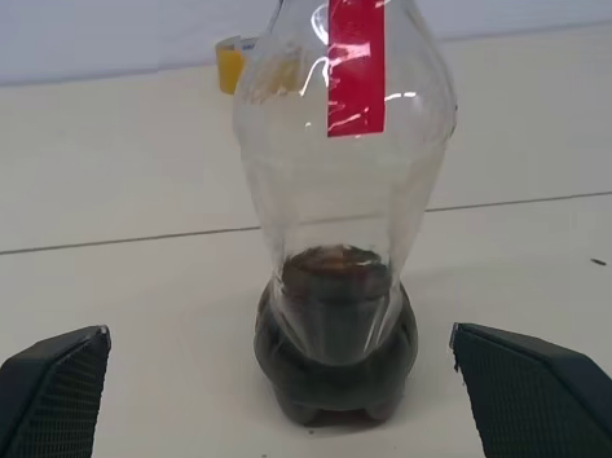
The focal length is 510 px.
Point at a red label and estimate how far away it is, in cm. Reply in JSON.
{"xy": [357, 0], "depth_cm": 9.7}
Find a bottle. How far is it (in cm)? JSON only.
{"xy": [346, 100], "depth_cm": 10.2}
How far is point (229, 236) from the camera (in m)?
0.285
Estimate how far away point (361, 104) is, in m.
0.102
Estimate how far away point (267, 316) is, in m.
0.161
